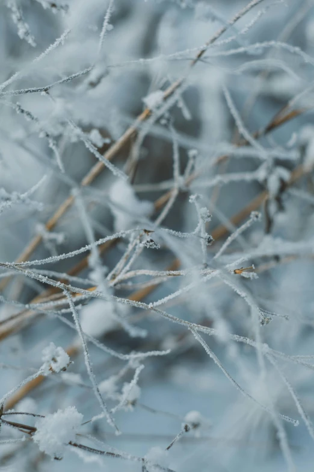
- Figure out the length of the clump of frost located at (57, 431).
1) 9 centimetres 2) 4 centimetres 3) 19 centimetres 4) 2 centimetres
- 4
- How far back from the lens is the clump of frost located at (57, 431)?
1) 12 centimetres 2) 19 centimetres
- 2
